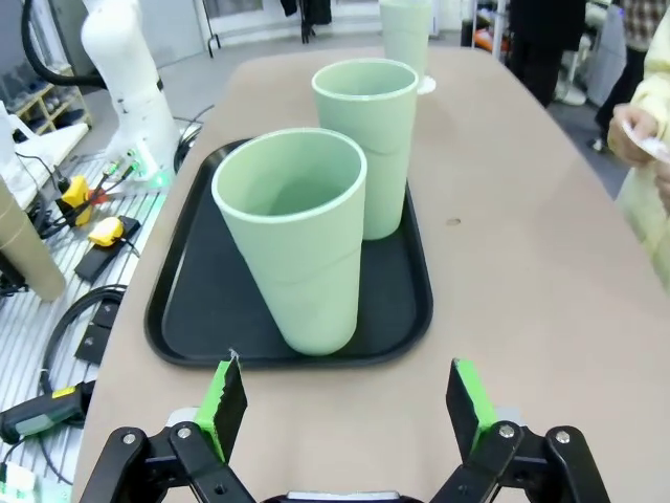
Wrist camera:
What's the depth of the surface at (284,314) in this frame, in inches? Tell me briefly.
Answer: Close to 10.2in.
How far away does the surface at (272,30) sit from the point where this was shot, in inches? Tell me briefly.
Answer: About 137.5in.
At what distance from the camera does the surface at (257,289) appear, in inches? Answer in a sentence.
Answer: It's 13.9in away.
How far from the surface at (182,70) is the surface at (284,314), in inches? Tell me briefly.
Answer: Roughly 155.6in in a straight line.
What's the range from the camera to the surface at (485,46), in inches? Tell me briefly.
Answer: 101.8in from the camera.
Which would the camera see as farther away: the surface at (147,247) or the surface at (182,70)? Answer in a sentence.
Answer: The surface at (182,70), it's more distant.
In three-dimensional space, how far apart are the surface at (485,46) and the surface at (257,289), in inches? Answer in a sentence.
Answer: That's roughly 123.6in.
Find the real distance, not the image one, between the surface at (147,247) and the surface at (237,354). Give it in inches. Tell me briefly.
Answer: approx 7.6in
